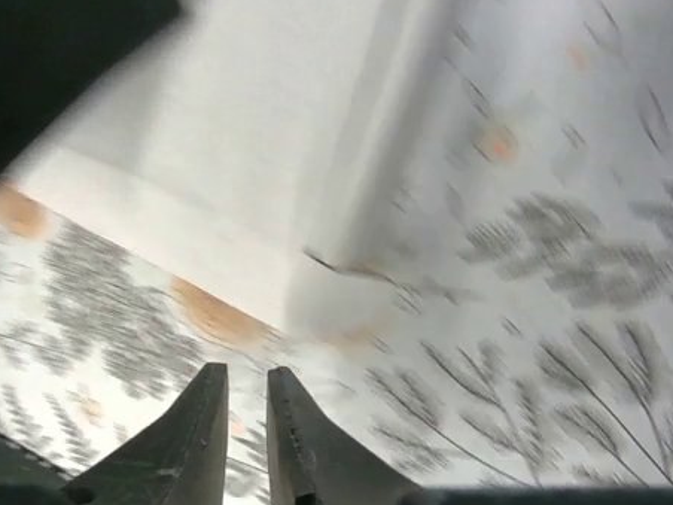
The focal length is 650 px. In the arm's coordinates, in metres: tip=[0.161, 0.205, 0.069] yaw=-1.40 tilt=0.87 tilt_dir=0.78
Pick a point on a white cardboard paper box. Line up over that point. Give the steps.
White cardboard paper box: pixel (224, 160)
Going straight down, the gripper lands at: (356, 330)
Offset right in the picture ≈ -0.034 m
Offset up in the picture ≈ 0.050 m
Picture right, in the arm's axes = (cos(yaw), sin(yaw)) = (cos(-1.40), sin(-1.40)) = (0.170, -0.985)
Picture up, in the arm's axes = (-sin(yaw), cos(yaw)) = (0.985, 0.170)
Move = offset right * picture right + offset up * picture up = -0.034 * (0.170, -0.985) + 0.050 * (0.985, 0.170) = (0.043, 0.042) m
New position = tip + move = (0.161, 0.205) + (0.043, 0.042) = (0.204, 0.247) m
Length of the move = sqrt(0.043^2 + 0.042^2) = 0.060 m
Lined up before moving (within 0.02 m)? 0.060 >= 0.02, so no
